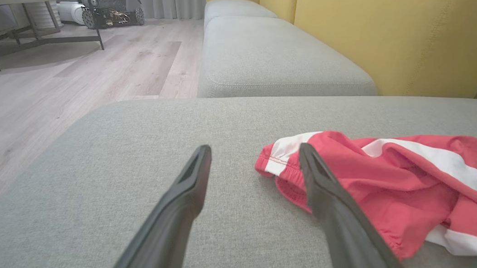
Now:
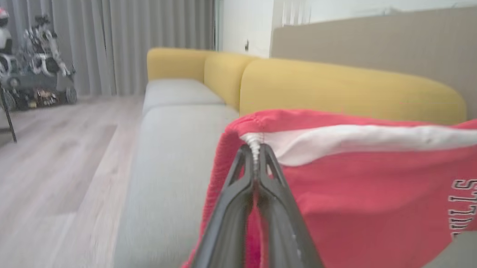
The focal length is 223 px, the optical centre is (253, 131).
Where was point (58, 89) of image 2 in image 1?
[129, 10]
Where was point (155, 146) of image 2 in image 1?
[221, 36]
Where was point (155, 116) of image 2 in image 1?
[217, 21]
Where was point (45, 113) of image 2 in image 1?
[120, 30]
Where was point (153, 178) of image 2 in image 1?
[222, 50]
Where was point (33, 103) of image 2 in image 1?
[110, 22]
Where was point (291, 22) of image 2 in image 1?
out of view
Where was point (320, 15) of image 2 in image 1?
out of view
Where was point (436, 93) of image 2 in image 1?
out of view
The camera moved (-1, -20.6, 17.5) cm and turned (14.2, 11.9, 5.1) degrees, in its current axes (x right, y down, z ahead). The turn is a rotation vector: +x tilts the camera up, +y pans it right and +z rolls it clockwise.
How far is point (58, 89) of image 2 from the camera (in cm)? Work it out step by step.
Same point in image 1: (129, 10)
Lens distortion: too large to triangulate
Depth ≈ 248.6 cm
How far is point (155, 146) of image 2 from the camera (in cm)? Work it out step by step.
Same point in image 1: (221, 36)
Lens distortion: small
With the camera's turn undone = (221, 36) rotated by (-14.2, -11.9, -5.1) degrees = (170, 98)
Disparity in y = 98 - 146 = -48 px
Pixels from centre = 98 - 131 = -33 px
Depth = (focal length · move down - pixels from centre · move ahead) / disparity = (223 · (-20.6) - (-33) · 17.5) / (-48) = (-4593.8 - (-577.5)) / (-48) = -4016.3 / (-48) = 83.7 cm
